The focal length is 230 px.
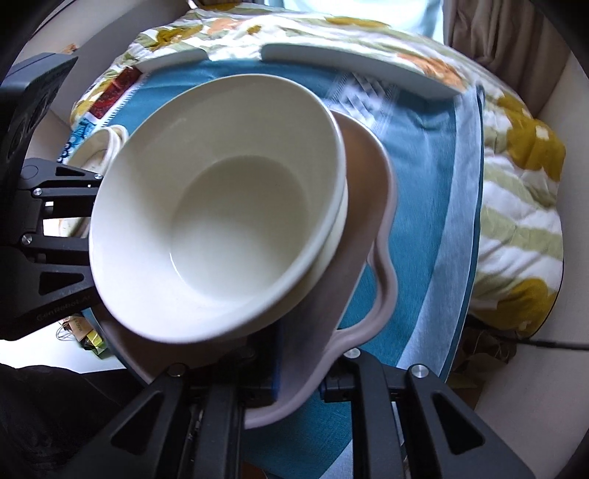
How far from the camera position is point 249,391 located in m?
0.066

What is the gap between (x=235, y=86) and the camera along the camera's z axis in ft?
0.291

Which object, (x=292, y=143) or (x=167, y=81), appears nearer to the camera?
(x=292, y=143)

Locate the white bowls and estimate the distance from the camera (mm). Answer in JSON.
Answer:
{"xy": [228, 206], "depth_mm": 118}

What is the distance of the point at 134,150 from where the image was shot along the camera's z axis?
94mm

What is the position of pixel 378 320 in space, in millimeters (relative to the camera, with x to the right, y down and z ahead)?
(30, 25, 75)

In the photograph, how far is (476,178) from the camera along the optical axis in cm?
10.9

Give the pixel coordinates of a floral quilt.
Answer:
[515, 206]

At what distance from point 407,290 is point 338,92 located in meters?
0.213

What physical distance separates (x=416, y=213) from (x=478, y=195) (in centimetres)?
5.7

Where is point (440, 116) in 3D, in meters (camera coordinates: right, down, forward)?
(0.157, -0.146, 0.174)

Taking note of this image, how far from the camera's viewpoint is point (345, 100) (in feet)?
0.648

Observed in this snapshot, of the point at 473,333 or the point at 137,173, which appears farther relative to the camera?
the point at 473,333

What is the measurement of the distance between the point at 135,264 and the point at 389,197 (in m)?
0.123

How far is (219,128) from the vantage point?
0.108m

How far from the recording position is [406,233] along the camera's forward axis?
0.509 ft

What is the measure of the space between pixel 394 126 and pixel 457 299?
170 mm

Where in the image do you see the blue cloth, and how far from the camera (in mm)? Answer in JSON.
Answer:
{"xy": [416, 147], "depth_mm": 174}

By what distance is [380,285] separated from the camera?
0.081 meters

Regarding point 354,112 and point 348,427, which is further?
point 354,112
